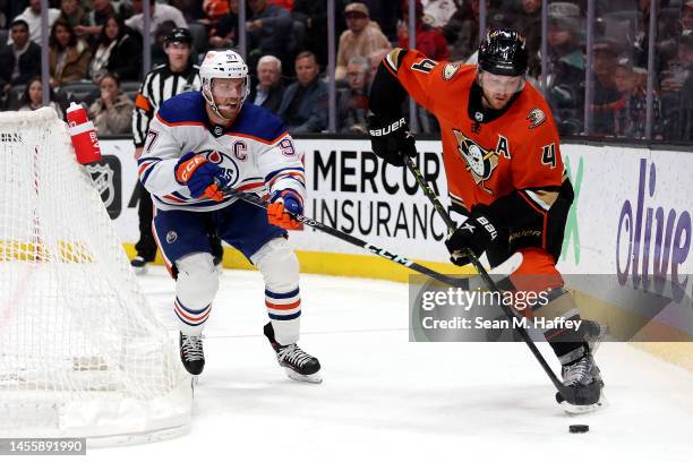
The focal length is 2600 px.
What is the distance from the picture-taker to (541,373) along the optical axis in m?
8.91

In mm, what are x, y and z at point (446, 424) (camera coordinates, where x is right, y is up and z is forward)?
(284, -547, 7379)

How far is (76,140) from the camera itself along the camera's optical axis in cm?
748

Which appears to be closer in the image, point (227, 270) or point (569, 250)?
point (569, 250)

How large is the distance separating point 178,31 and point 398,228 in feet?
5.36

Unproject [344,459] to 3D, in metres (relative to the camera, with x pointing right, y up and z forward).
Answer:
(0.00, -0.58, 6.58)

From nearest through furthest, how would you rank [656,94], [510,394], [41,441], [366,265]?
1. [41,441]
2. [510,394]
3. [656,94]
4. [366,265]

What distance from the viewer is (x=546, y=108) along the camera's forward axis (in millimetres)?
7695

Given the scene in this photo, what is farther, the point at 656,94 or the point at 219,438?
the point at 656,94

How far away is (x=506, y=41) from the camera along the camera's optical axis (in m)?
7.52

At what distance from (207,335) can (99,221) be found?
118 inches

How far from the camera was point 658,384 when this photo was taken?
8437 mm

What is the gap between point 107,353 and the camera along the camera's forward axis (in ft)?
23.8

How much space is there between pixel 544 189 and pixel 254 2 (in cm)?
760

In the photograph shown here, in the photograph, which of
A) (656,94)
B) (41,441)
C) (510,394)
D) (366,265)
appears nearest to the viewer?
(41,441)

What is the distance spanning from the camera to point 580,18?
38.7 ft

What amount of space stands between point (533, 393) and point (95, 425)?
6.36ft

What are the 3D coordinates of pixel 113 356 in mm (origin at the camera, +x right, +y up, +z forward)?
(-653, -351, 7305)

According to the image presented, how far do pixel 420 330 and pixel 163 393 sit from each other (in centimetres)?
317

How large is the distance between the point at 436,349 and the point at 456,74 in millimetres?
1882

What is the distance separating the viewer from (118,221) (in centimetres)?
1562

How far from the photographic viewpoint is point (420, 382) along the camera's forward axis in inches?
339

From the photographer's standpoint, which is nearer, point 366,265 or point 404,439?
point 404,439
